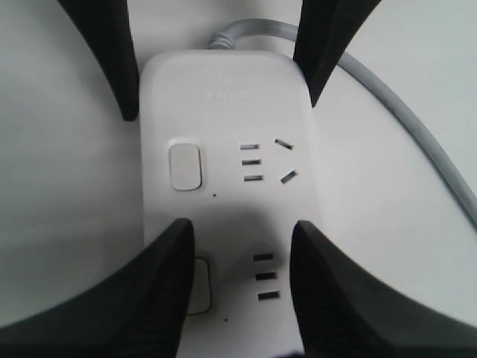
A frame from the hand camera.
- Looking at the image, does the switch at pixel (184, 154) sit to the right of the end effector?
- no
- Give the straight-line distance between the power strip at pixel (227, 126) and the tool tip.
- 5.3 centimeters.
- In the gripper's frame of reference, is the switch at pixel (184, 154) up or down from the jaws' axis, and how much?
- It's 2.9 centimeters up.
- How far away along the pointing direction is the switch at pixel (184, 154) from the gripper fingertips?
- That'd be 2.8 centimeters.
